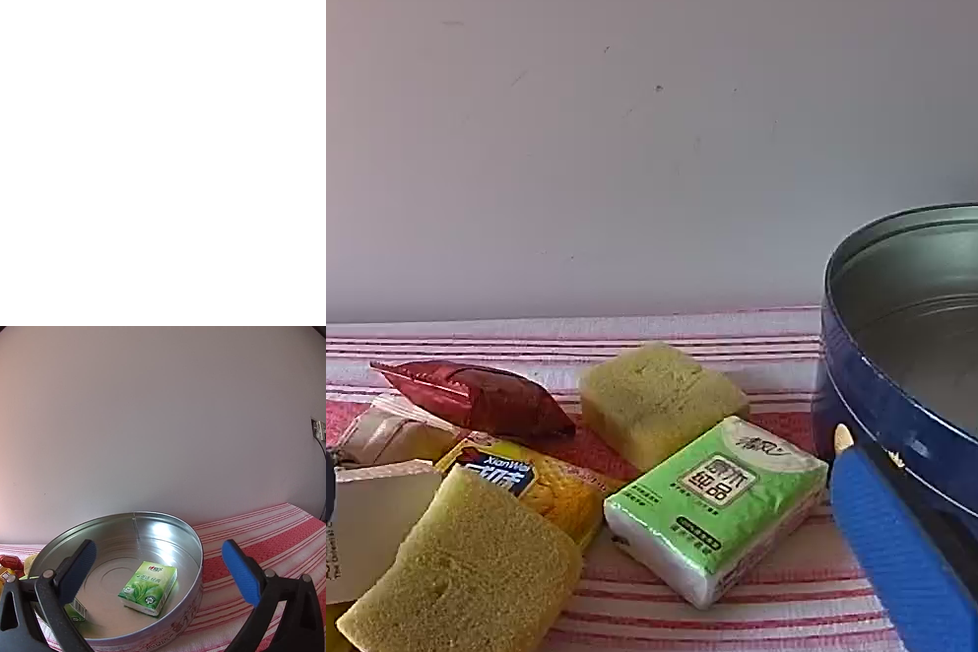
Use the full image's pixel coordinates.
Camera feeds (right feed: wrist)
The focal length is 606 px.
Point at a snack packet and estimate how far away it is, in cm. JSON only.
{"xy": [477, 396], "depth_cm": 22.1}
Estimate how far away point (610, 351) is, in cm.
33.0
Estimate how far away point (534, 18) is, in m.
0.306
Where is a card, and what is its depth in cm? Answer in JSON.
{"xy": [368, 529], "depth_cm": 16.1}
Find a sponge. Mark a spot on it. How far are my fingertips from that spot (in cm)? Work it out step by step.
Where the fingertips would meet: pixel (579, 425), depth ≈ 13.1 cm
Sponge: pixel (659, 401), depth ≈ 24.3 cm
Ahead = object depth - fingertip depth = 24.3 - 13.1 = 11.2 cm
Right of the fingertips ≈ 3.2 cm
Down from the fingertips ≈ 2.0 cm
Distance = sqrt(ahead^2 + right^2 + down^2) = sqrt(11.2^2 + 3.2^2 + 2.0^2) = 11.8 cm
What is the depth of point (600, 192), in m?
0.343
